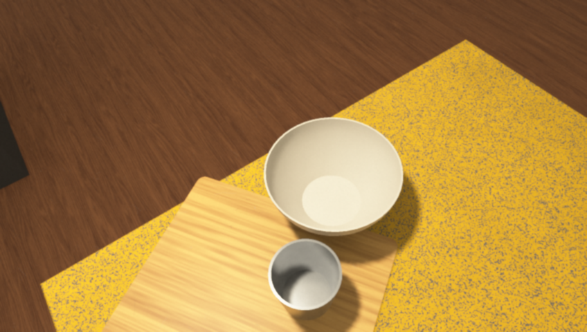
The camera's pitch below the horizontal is 55 degrees.
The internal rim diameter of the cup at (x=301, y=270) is 0.070 m.
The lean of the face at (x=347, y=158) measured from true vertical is 38 degrees.
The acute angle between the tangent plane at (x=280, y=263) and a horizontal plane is 83 degrees.
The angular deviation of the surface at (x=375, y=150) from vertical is 25 degrees.
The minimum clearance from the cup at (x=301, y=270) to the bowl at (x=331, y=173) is 0.009 m.
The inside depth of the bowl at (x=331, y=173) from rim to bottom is 0.069 m.
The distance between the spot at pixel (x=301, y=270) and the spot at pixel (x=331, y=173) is 0.141 m.
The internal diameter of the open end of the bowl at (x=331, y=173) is 0.157 m.
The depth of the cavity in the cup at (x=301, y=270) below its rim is 0.062 m.
